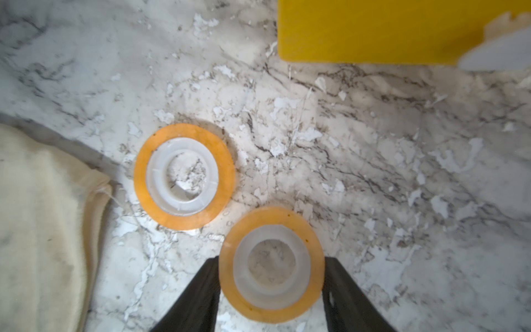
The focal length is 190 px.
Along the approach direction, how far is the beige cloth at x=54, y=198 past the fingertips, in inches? I'd say 0.6 inches.
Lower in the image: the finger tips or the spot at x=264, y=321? In the image, the spot at x=264, y=321 appears lower than the finger tips.
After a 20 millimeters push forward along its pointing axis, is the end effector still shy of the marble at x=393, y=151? Yes.
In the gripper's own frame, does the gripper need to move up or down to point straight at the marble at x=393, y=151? It's up in the gripper's frame.
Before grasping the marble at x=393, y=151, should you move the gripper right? Yes.
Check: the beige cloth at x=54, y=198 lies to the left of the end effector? Yes.
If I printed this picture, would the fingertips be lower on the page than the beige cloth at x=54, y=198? Yes.
